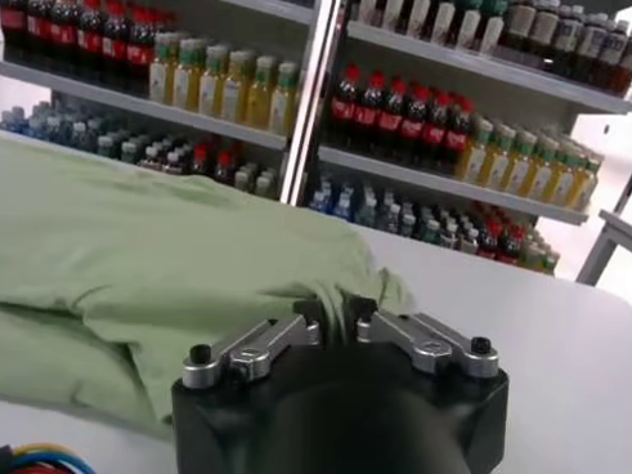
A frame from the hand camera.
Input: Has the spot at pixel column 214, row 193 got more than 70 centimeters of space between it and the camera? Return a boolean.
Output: false
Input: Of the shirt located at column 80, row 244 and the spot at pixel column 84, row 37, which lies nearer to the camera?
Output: the shirt located at column 80, row 244
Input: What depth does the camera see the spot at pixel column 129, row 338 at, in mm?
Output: about 240 millimeters
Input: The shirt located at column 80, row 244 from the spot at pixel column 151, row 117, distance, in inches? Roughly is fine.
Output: about 53 inches
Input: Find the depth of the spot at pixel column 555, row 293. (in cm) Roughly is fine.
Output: about 49 centimeters
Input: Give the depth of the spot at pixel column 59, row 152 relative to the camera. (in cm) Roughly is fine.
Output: about 50 centimeters
